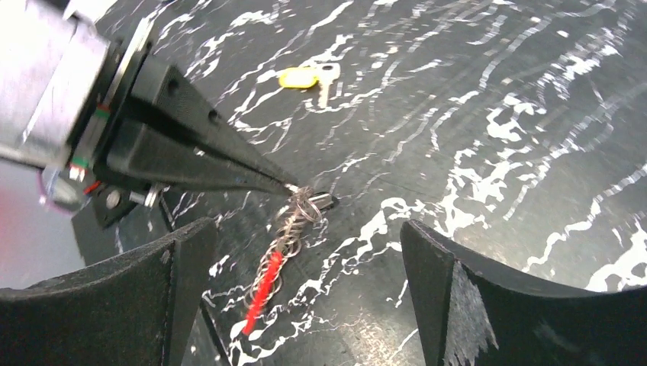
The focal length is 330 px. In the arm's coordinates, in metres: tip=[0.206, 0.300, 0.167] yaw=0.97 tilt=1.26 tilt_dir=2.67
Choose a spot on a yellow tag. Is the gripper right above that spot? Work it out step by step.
Yellow tag: at (297, 78)
Spot straight below the gripper: (376, 264)
Error right in the image ≈ -0.069 m
Error up in the image ≈ 0.201 m
Image right, in the arm's axes = (cos(yaw), sin(yaw)) = (cos(0.97), sin(0.97)) = (0.565, 0.825)
Image up, in the arm's axes = (-sin(yaw), cos(yaw)) = (-0.825, 0.565)
Move = error right × image right + error up × image up = -0.069 × (0.565, 0.825) + 0.201 × (-0.825, 0.565) = (-0.205, 0.057) m
New position = tip + move = (0.206, 0.300) + (-0.205, 0.057) = (0.001, 0.357) m
Length of the move = √((-0.205)² + 0.057²) = 0.213 m
Lined up (within 0.02 m)? 0.213 ≥ 0.02, so no
